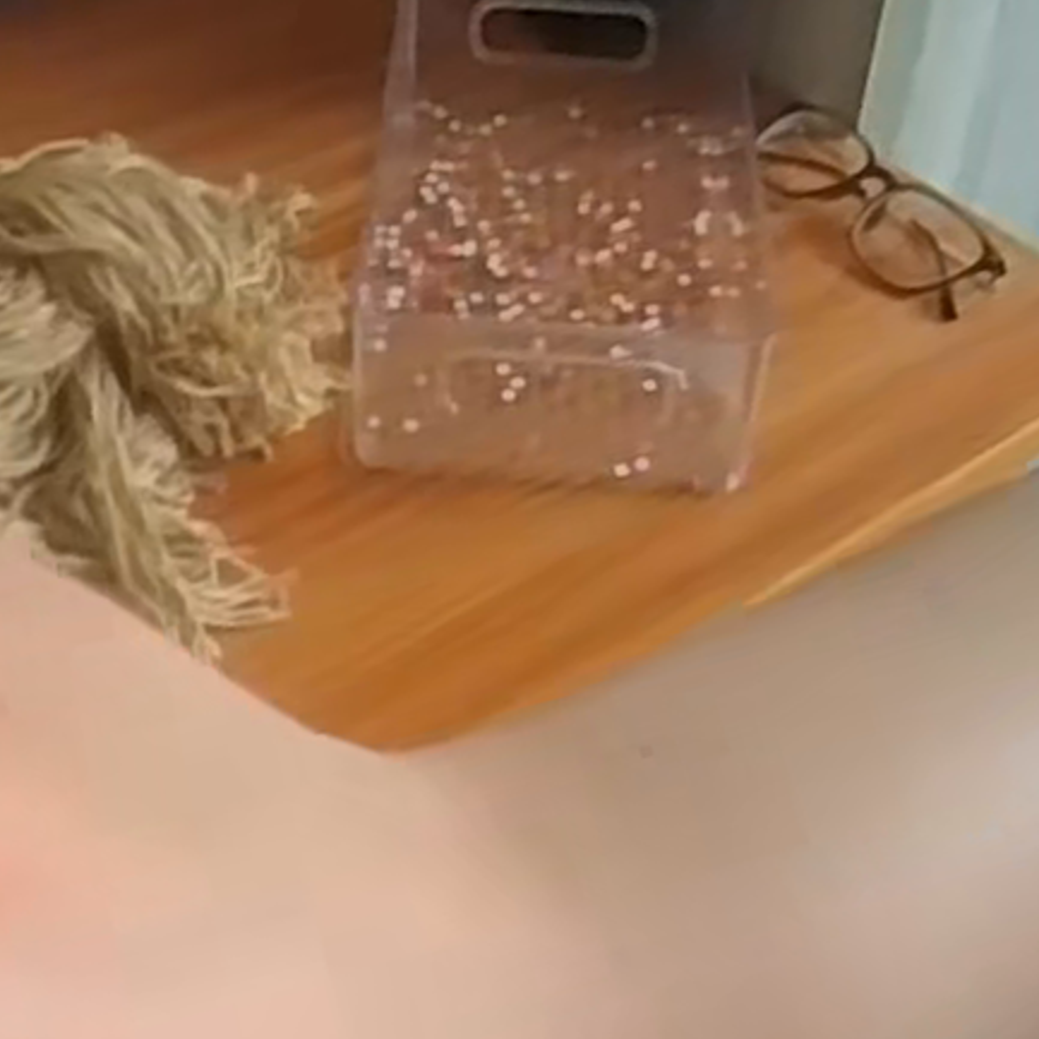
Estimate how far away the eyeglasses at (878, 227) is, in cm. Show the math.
Edges: (760, 129), (989, 289)
Real span ≈ 12.6 cm
Span in pixels = √((989 - 760)² + (289 - 129)²) = 279 px
Focal length ≈ 1760 px
Distance = focal length · real span / span in pixels = 1760 · 12.6 / 279 = 79.5 cm
